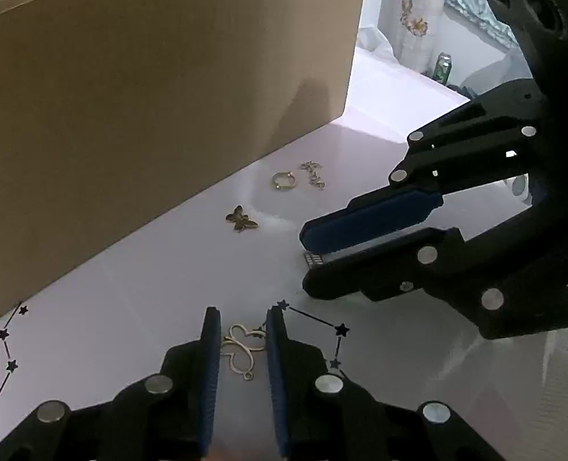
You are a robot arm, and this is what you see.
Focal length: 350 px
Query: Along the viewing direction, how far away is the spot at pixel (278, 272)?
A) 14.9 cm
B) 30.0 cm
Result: A)
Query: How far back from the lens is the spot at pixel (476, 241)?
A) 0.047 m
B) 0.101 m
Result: B)
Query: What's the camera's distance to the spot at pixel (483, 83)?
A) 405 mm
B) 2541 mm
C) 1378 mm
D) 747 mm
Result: C)
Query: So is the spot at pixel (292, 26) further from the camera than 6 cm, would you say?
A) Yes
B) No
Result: A)
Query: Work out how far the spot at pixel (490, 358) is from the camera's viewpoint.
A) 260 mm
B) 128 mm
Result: B)
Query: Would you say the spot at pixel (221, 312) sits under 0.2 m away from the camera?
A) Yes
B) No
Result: A)
